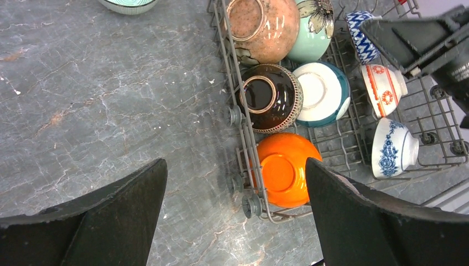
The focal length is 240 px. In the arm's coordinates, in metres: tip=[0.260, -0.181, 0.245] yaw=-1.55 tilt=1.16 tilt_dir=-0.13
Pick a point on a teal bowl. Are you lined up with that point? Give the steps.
Teal bowl: pixel (316, 12)
Where the gripper would land, going straight down: (185, 182)
Offset right in the picture ~ 0.167 m
Offset up in the picture ~ 0.249 m
Picture right, in the arm's axes = (cos(yaw), sin(yaw)) = (cos(-1.55), sin(-1.55)) = (0.021, -1.000)
Picture up, in the arm's axes = (-sin(yaw), cos(yaw)) = (1.000, 0.021)
Move = offset right * picture right + offset up * picture up = 0.167 * (0.021, -1.000) + 0.249 * (1.000, 0.021) = (0.253, -0.162) m
Goal = tip + move = (0.260, -0.181) + (0.253, -0.162) = (0.513, -0.343) m
Distance to move = sqrt(0.253**2 + (-0.162)**2) = 0.300 m
Lined up (within 0.02 m)? 0.300 >= 0.02, so no
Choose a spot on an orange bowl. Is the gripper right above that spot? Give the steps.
Orange bowl: pixel (285, 149)
Where the gripper would land, going straight down: (185, 182)
Offset right in the picture ~ 0.124 m
Offset up in the picture ~ 0.041 m
Picture right, in the arm's axes = (cos(yaw), sin(yaw)) = (cos(-1.55), sin(-1.55)) = (0.021, -1.000)
Picture up, in the arm's axes = (-sin(yaw), cos(yaw)) = (1.000, 0.021)
Move = offset right * picture right + offset up * picture up = 0.124 * (0.021, -1.000) + 0.041 * (1.000, 0.021) = (0.044, -0.123) m
Goal = tip + move = (0.260, -0.181) + (0.044, -0.123) = (0.304, -0.304) m
Distance to move = sqrt(0.044**2 + (-0.123)**2) = 0.131 m
Lined up (within 0.02 m)? 0.131 >= 0.02, so no
